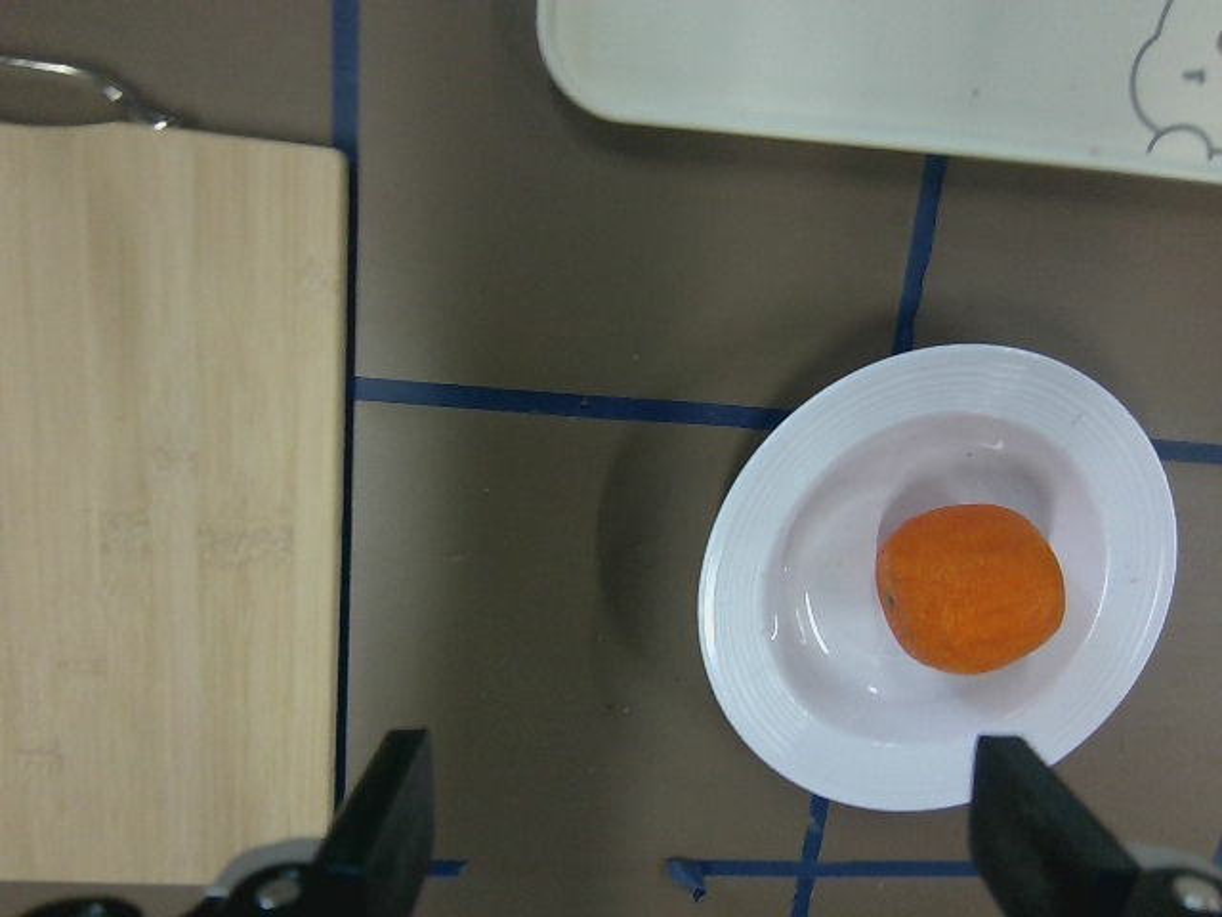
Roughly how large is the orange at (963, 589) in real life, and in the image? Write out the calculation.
Actual size ~ 7.1 cm
Edges: (887, 615), (1056, 559)
Apparent size = sqrt((1056 - 887)**2 + (615 - 559)**2) = 178 px
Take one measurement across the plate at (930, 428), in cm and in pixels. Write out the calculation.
Actual size ~ 21.8 cm
Edges: (710, 678), (1162, 472)
Apparent size = sqrt((1162 - 710)**2 + (678 - 472)**2) = 497 px
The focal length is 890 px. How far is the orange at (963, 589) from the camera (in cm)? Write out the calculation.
Depth = focal length * actual size / apparent size = 890 * 7.1 / 178 = 35.5 cm
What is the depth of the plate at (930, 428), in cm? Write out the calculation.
Depth = focal length * actual size / apparent size = 890 * 21.8 / 497 = 39.0 cm
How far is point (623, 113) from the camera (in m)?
0.347
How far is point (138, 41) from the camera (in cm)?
32.7
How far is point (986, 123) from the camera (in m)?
0.369
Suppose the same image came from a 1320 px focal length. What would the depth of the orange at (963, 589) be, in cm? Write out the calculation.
Depth = focal length * actual size / apparent size = 1320 * 7.1 / 178 = 52.7 cm
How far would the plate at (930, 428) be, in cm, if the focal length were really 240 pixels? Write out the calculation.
Depth = focal length * actual size / apparent size = 240 * 21.8 / 497 = 10.5 cm
